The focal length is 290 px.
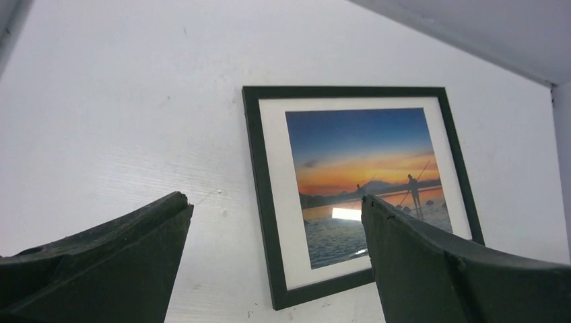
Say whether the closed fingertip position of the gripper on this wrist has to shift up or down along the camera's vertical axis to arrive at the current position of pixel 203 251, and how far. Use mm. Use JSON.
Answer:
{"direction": "down", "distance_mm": 102}

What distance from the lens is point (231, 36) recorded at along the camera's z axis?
48.3 cm

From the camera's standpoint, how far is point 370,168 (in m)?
0.52

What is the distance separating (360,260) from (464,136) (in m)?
0.38

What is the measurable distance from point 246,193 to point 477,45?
67.1 cm

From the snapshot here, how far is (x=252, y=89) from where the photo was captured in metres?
0.47

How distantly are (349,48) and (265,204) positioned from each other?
35.0 centimetres

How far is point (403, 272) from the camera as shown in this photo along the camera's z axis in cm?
9.5

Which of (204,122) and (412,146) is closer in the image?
(204,122)

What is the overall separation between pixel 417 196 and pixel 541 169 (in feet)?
1.32

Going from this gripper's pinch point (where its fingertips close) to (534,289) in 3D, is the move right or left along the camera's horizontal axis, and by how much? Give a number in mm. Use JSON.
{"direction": "right", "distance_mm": 45}

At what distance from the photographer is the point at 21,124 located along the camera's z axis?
1.176 ft

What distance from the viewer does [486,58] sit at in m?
0.71

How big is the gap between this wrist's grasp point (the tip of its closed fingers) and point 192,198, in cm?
29.2

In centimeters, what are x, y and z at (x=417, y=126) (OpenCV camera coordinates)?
(26.9, -7.7, 58.2)

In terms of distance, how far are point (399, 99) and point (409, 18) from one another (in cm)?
21.3

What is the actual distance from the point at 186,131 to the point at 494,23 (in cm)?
70.5

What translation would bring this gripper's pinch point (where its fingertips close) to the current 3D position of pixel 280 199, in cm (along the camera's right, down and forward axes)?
(0.0, 3.7, 30.6)

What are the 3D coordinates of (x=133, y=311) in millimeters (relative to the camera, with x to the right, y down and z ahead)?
(-50, 48, 95)

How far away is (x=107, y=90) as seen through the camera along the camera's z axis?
15.76 inches

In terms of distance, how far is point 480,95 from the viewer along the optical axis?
67.4 cm

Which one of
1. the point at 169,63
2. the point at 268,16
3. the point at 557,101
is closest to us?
the point at 169,63

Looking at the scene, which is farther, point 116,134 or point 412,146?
point 412,146

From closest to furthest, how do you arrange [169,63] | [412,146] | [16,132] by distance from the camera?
[16,132] < [169,63] < [412,146]

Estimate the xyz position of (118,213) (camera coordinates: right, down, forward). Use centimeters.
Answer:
(-21.5, 6.3, 37.6)

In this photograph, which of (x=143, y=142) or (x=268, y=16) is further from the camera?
(x=268, y=16)

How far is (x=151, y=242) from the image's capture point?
0.350 feet
